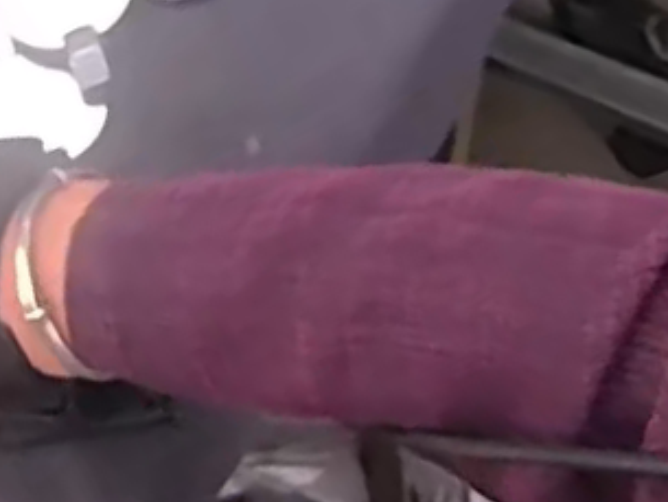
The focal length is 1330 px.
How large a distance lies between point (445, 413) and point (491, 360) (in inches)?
0.90

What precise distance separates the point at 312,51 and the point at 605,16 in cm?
67.0

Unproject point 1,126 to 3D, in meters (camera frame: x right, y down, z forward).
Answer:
(-0.131, -0.049, 0.514)

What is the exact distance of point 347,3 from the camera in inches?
21.52

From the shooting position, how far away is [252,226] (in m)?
0.35

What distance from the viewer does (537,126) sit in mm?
1108

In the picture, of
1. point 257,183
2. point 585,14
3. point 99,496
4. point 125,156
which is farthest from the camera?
point 585,14

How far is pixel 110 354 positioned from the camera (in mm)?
370

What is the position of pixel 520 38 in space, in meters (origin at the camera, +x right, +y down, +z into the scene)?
(0.128, -0.147, 0.933)

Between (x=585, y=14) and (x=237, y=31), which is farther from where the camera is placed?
(x=585, y=14)

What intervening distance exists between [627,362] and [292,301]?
8.5 centimetres

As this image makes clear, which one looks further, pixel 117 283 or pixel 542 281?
pixel 117 283

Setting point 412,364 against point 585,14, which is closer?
point 412,364

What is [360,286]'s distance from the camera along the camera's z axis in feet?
1.10

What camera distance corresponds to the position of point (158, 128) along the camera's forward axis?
20.17 inches

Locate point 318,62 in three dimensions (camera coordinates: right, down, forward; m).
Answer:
(-0.006, -0.075, 0.533)

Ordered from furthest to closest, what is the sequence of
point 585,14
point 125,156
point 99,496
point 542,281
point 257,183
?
point 585,14 > point 125,156 > point 99,496 > point 257,183 > point 542,281

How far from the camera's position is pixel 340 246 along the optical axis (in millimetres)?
337

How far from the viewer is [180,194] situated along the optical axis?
359 mm

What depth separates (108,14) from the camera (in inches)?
20.50

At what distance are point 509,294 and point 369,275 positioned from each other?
37 mm

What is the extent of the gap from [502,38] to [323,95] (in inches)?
17.09
